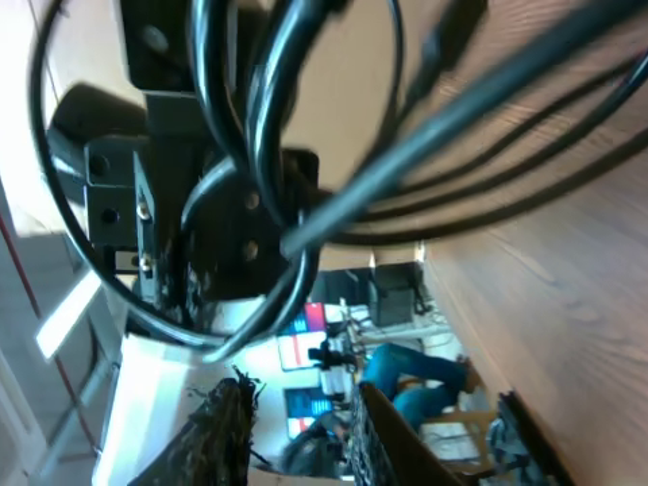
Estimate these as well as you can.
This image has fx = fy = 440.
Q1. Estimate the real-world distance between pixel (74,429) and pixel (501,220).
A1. Pixel (501,220) lies at a distance from pixel (74,429) of about 443.1 cm.

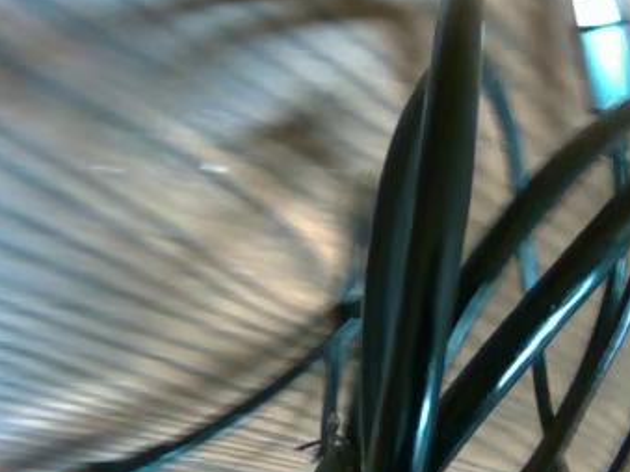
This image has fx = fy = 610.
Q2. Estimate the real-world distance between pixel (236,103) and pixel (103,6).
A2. Pixel (103,6) lies at a distance from pixel (236,103) of about 2.8 cm.

